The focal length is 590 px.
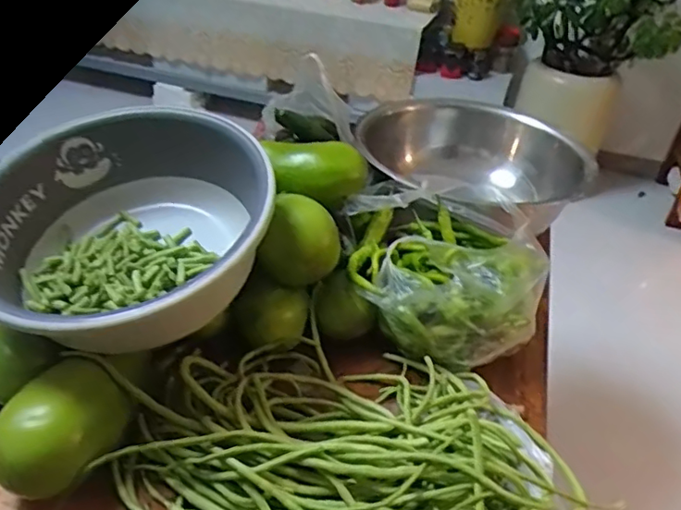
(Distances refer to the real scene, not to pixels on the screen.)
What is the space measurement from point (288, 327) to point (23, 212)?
0.32 metres

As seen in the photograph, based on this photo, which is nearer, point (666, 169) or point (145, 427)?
point (145, 427)

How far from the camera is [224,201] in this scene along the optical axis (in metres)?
0.70

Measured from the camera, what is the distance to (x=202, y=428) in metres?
0.54

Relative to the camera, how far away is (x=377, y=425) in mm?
578

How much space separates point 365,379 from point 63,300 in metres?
0.33

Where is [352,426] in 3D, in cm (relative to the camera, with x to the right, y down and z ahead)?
(1.2, 16.8, 58.0)

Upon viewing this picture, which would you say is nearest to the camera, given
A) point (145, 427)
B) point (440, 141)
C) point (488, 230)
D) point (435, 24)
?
point (145, 427)

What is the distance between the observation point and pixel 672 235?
222.5 centimetres

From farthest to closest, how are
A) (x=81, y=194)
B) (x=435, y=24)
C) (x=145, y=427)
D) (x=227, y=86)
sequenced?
(x=227, y=86)
(x=435, y=24)
(x=81, y=194)
(x=145, y=427)

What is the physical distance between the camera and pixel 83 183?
695 millimetres

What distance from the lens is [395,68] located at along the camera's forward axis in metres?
2.12

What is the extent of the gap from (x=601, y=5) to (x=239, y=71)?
4.102ft

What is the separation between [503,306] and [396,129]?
1.488ft

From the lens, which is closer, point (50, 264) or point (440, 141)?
point (50, 264)

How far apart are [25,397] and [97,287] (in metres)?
0.13

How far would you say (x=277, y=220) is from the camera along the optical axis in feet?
2.04

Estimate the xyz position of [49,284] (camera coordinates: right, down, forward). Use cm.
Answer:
(-30.2, 3.0, 60.7)

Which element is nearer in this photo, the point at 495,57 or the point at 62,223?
the point at 62,223

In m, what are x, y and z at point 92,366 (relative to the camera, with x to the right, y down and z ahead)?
(-0.232, 0.104, 0.549)

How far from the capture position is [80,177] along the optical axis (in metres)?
0.69

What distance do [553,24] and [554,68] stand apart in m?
0.18

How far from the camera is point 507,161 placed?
0.96 meters
